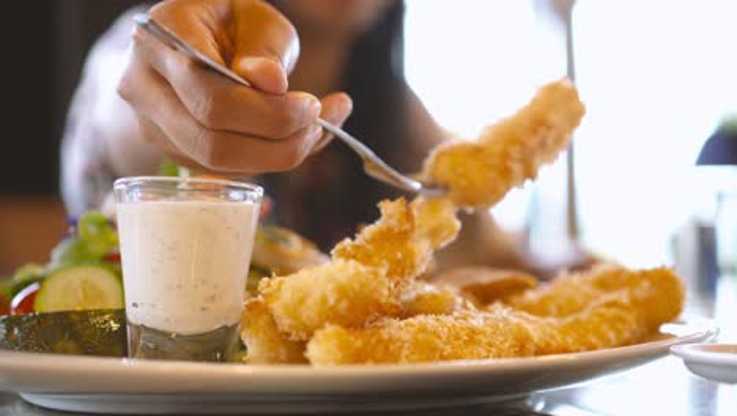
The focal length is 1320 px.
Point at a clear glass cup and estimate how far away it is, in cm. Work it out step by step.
Pixel: (185, 263)
Edge pixels: (181, 358), (188, 178)
Apparent size = √((188 - 181)² + (358 - 178)²) = 180 px
Physical size ≈ 5.9 cm
Depth = focal length × physical size / apparent size = 1320 × 5.9 / 180 = 43.3 cm
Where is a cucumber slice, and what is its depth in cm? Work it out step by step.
Pixel: (79, 290)
Edge pixels: (37, 295), (122, 286)
Apparent size = √((122 - 37)² + (295 - 286)²) = 85 px
Physical size ≈ 3.7 cm
Depth = focal length × physical size / apparent size = 1320 × 3.7 / 85 = 57.5 cm
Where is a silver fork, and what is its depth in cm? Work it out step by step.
Pixel: (339, 133)
Edge pixels: (134, 16), (437, 196)
Apparent size = √((437 - 134)² + (196 - 16)²) = 352 px
Physical size ≈ 13.7 cm
Depth = focal length × physical size / apparent size = 1320 × 13.7 / 352 = 51.4 cm
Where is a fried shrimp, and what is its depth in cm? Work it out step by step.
Pixel: (507, 330)
Edge pixels: (309, 355), (681, 308)
Apparent size = √((681 - 309)² + (355 - 308)²) = 375 px
Physical size ≈ 12.3 cm
Depth = focal length × physical size / apparent size = 1320 × 12.3 / 375 = 43.3 cm
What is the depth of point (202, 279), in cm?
43.2
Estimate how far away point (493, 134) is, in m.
0.544
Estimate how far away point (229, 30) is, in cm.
50.9
